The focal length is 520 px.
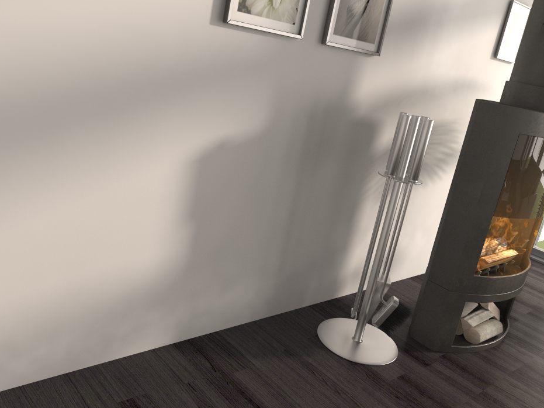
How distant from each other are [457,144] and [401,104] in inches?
29.5

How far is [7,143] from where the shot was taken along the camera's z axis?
1520 mm

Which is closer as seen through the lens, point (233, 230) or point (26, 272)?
point (26, 272)

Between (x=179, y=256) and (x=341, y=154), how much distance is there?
98 centimetres

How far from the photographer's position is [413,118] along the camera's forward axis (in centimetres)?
225

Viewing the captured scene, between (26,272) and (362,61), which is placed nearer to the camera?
(26,272)

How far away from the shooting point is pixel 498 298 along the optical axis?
2.63m

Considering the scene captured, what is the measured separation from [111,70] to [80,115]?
0.18 meters

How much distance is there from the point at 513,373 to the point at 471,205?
0.87m

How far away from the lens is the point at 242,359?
225 cm

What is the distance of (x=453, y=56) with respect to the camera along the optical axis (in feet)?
9.65

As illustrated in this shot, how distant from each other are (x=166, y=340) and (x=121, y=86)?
3.63 ft

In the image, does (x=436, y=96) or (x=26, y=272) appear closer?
(x=26, y=272)

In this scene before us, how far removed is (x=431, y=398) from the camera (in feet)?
7.39

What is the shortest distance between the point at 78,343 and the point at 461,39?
2.52 m

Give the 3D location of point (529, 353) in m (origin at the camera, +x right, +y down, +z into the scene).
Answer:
(1.36, 0.79, 2.81)

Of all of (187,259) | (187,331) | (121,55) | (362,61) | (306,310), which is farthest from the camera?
(306,310)

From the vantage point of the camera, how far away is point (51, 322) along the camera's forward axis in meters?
1.83

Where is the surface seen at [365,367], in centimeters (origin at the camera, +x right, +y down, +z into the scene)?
(42, 74, 237)

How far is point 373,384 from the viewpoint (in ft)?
7.44

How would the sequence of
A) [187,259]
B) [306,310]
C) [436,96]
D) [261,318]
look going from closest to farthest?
1. [187,259]
2. [261,318]
3. [306,310]
4. [436,96]

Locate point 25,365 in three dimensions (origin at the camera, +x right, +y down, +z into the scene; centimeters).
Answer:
(-86, 56, 182)

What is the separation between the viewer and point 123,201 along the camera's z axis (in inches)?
72.8
